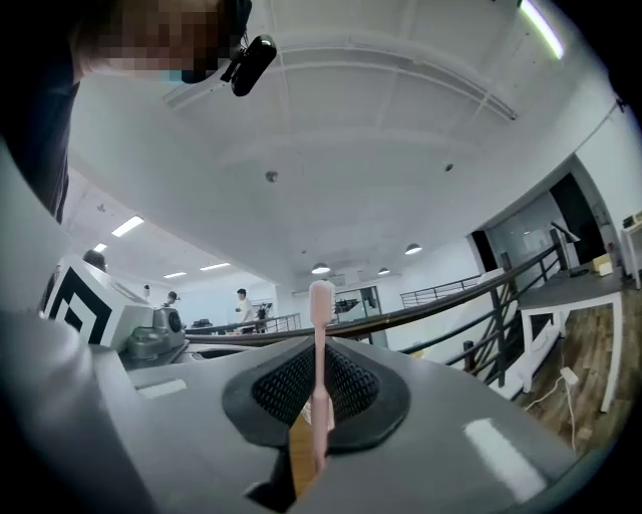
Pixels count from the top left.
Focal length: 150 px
Q: Point (423, 144) and point (296, 126): which of them is farther from the lens? Answer in a sentence.
A: I'd go with point (423, 144).
Q: Find the depth of point (260, 261). A rough figure will do. Tell me briefly.
A: Maybe 12 feet.
Q: depth of point (323, 242)
A rough figure will do. Tell me briefly.
A: 17 feet, roughly.
Q: What's the depth of point (375, 164) in this frame? A rough figure will do. Answer in a sentence.
A: The camera is 9 feet from point (375, 164).
Q: Camera-to-point (362, 242) range? A rough figure will do. Answer in a sentence.
A: The depth is 19 feet.
Q: Is point (367, 216) nearer than 24 feet to the camera or not?
A: yes
Q: Measure the straight-line distance from point (323, 242) to point (296, 126). A rough figure will do. Tell me briefly.
A: About 12 feet.
Q: Point (367, 216) and point (362, 242): distance? A rough figure will do. Tell me briefly.
A: approx 5 feet
